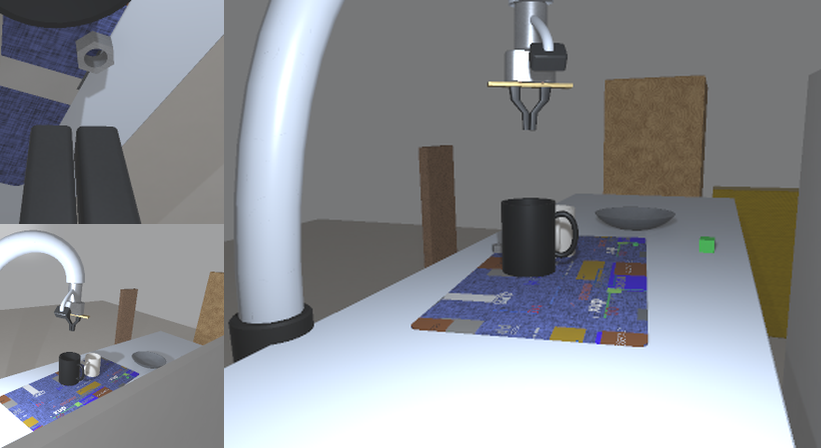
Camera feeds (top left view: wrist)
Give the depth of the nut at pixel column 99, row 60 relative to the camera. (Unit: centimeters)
38.8

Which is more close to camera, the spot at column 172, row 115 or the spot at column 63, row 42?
spot at column 63, row 42

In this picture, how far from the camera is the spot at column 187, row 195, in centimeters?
201.5

